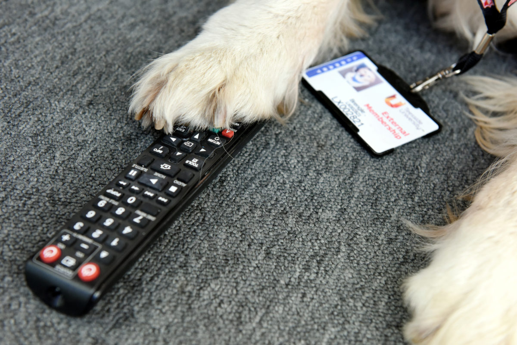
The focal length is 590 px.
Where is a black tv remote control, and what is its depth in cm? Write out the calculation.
Pixel: (129, 215)
Opposite edges: (38, 296), (261, 122)
Size in the image = sqrt((261 - 38)**2 + (296 - 122)**2) = 283 px
True size ~ 13.8 cm
Distance from the camera = focal length * true size / size in the image = 590 * 13.8 / 283 = 28.8 cm
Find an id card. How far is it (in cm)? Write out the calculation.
Pixel: (370, 101)
Opposite edges: (313, 66), (431, 135)
Size in the image = sqrt((431 - 313)**2 + (135 - 66)**2) = 137 px
True size ~ 8.3 cm
Distance from the camera = focal length * true size / size in the image = 590 * 8.3 / 137 = 35.7 cm
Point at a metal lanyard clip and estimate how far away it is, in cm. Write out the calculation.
Pixel: (434, 79)
Opposite edges: (411, 90), (459, 69)
Size in the image = sqrt((459 - 411)**2 + (90 - 69)**2) = 52 px
True size ~ 3.4 cm
Distance from the camera = focal length * true size / size in the image = 590 * 3.4 / 52 = 38.6 cm
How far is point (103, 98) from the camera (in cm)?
34.3
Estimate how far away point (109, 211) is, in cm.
28.9
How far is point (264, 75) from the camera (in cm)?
35.1
